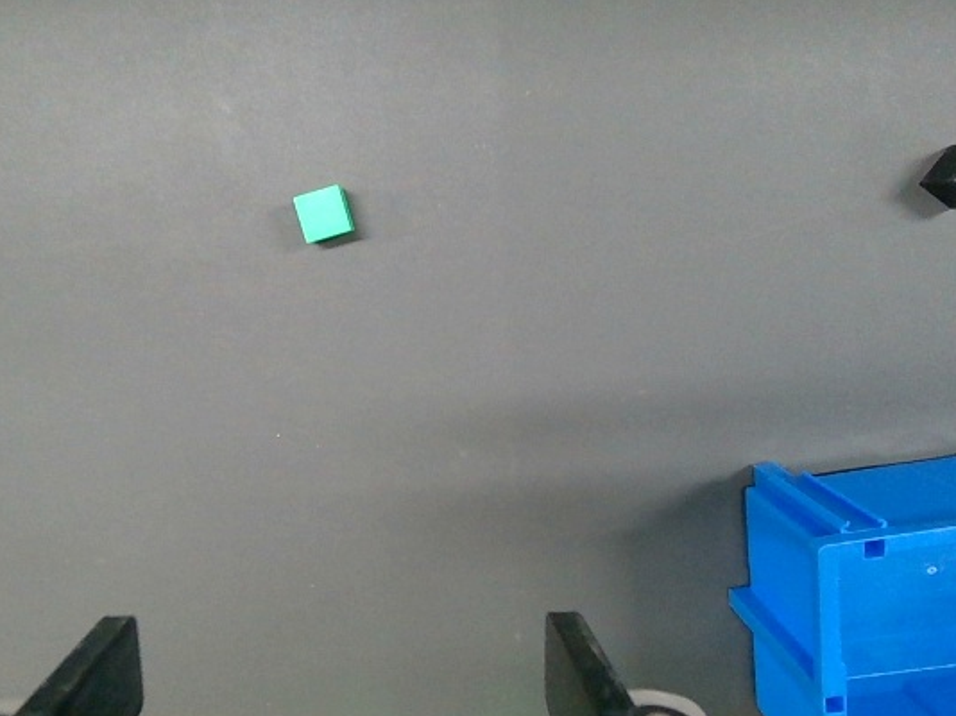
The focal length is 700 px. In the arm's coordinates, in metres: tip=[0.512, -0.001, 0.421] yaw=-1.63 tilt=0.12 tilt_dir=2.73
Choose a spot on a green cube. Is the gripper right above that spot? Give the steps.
Green cube: at (321, 210)
Spot straight below the gripper: (398, 369)
Error right in the picture ≈ -0.054 m
Error up in the picture ≈ 0.128 m
Picture right, in the arm's axes = (cos(yaw), sin(yaw)) = (cos(-1.63), sin(-1.63)) = (-0.059, -0.998)
Picture up, in the arm's axes = (-sin(yaw), cos(yaw)) = (0.998, -0.059)
Move = error right · picture right + error up · picture up = -0.054 · (-0.059, -0.998) + 0.128 · (0.998, -0.059) = (0.131, 0.046) m
New position = tip + move = (0.512, -0.001) + (0.131, 0.046) = (0.643, 0.045) m
Distance to move = √(0.131² + 0.046²) = 0.139 m
Lined up (within 0.02 m)? 0.139 ≥ 0.02, so no
